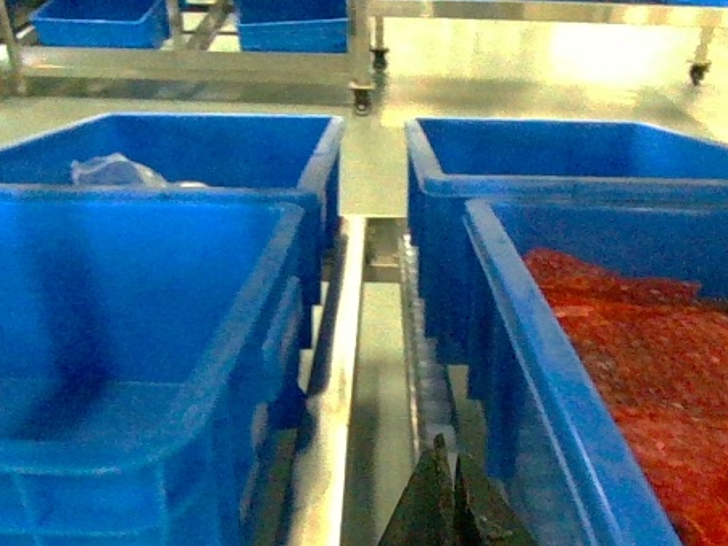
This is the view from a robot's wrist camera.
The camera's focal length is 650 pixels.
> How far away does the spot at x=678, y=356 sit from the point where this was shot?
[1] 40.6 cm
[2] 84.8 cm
[1]
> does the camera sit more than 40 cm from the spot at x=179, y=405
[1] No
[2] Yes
[1]
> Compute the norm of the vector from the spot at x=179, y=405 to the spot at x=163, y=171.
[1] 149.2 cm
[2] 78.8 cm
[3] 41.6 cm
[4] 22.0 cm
[2]
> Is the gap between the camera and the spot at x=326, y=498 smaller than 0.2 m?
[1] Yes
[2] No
[2]
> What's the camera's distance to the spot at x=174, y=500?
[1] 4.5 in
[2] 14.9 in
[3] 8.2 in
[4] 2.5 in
[3]
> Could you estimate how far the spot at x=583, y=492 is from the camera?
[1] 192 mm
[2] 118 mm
[1]
